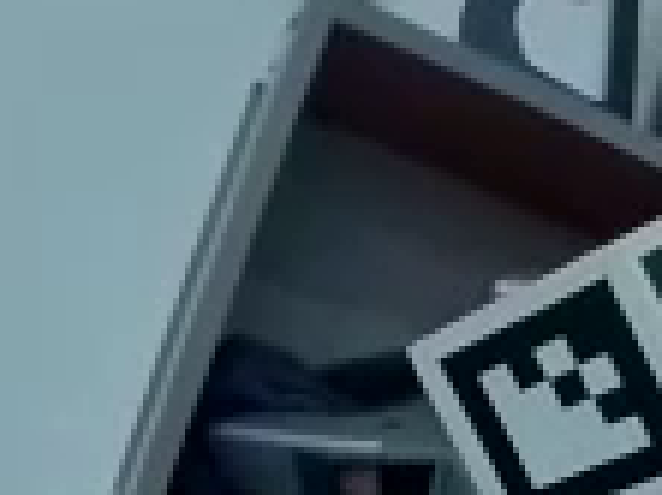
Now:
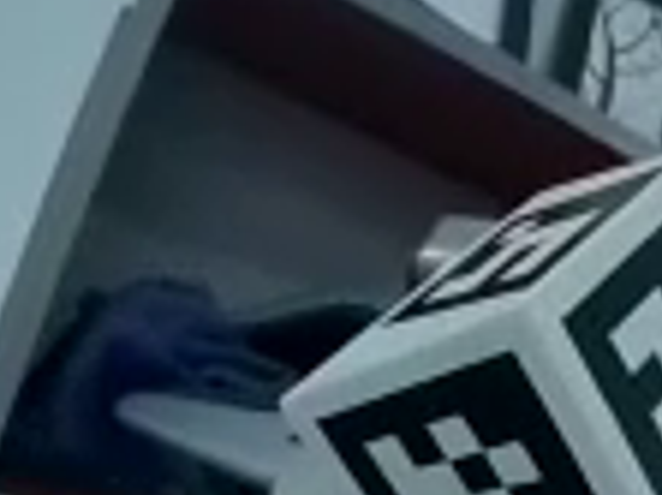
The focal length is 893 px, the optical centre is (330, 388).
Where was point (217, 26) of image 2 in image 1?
[348, 105]
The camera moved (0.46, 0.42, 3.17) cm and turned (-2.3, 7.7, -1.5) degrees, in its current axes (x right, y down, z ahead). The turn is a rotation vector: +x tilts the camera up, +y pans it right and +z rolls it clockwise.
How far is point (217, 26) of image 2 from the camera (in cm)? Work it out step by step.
In image 1: (348, 105)
Lens distortion: too large to triangulate
Estimated depth ≈ 37.5 cm
